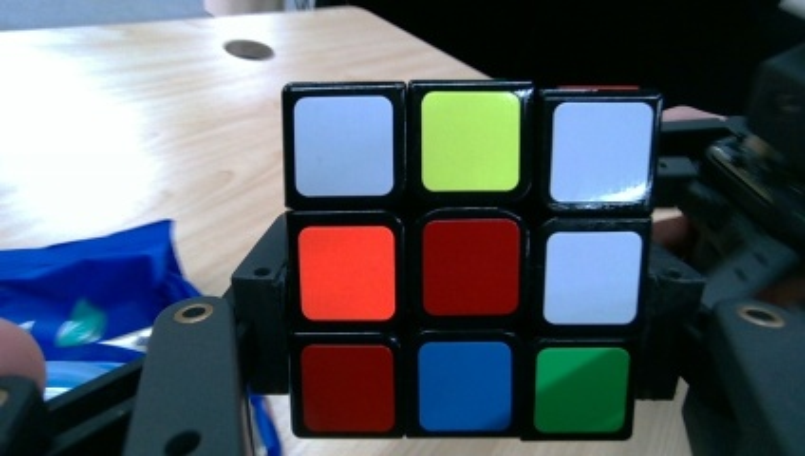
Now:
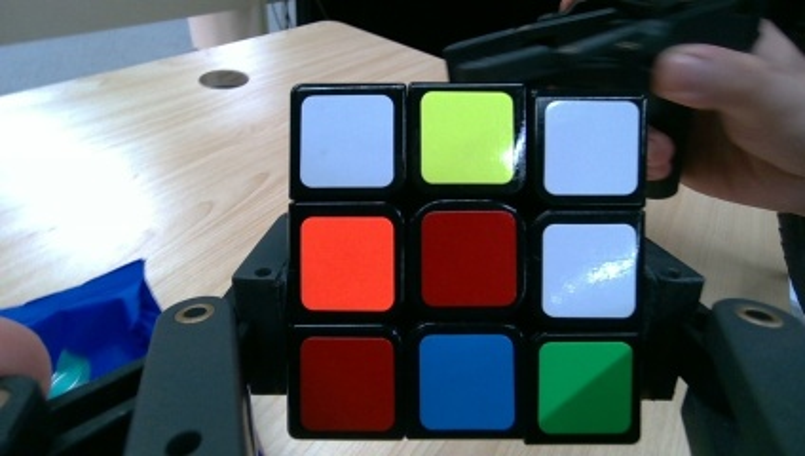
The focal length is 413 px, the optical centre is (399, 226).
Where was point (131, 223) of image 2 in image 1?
[149, 181]
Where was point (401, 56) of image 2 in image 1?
[425, 54]
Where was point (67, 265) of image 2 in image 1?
[81, 214]
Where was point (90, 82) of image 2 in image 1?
[112, 31]
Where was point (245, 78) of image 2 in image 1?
[271, 53]
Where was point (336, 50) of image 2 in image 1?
[362, 38]
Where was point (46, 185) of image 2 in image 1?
[63, 130]
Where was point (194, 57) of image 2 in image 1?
[220, 23]
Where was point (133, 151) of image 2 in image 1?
[154, 108]
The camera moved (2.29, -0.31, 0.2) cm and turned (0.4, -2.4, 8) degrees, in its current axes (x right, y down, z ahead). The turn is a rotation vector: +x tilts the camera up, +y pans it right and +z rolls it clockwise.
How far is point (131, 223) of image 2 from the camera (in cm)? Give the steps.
Match in image 1: (149, 181)
Lens distortion: small
Without the rotation = (149, 181) rotated by (-0.4, 2.4, -8) degrees = (169, 218)
Shift in x = 169 - 131 = 38 px
Pixels from centre = 169 - 399 = -230 px
Depth = (focal length * move right - pixels from centre * move ahead) / shift = (413 * 2.29 - (-230) * 0.2) / 38 = (945.77 - (-46)) / 38 = 991.77 / 38 = 26.1 cm
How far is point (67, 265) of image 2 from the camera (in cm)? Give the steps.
Match in image 1: (81, 214)
Lens distortion: small
Without the rotation = (81, 214) rotated by (-0.4, 2.4, -8) degrees = (109, 259)
Shift in x = 109 - 67 = 42 px
Pixels from centre = 109 - 399 = -290 px
Depth = (focal length * move right - pixels from centre * move ahead) / shift = (413 * 2.29 - (-290) * 0.2) / 42 = (945.77 - (-58)) / 42 = 1003.77 / 42 = 23.9 cm
